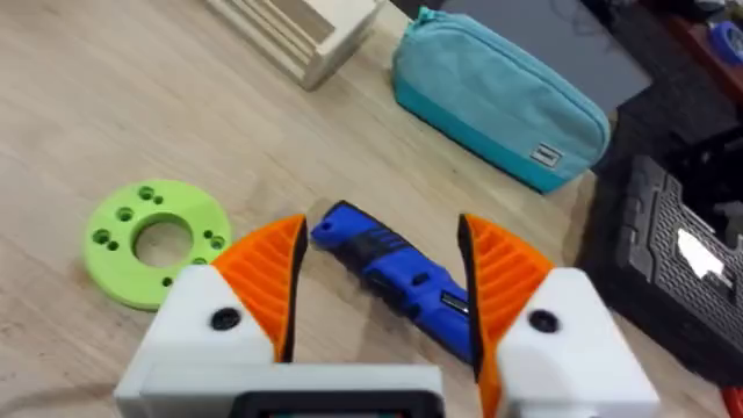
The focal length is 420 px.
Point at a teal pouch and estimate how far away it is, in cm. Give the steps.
Position in the image: (476, 86)
Endpoints: (402, 41), (595, 162)
Span in the image = √((595 − 402)² + (162 − 41)²) = 228 px
True span ≈ 23.5 cm
Depth = focal length × true span / span in the image = 420 × 23.5 / 228 = 43.3 cm
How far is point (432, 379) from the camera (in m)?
0.111
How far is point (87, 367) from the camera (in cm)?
25.8
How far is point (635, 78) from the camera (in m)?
1.220
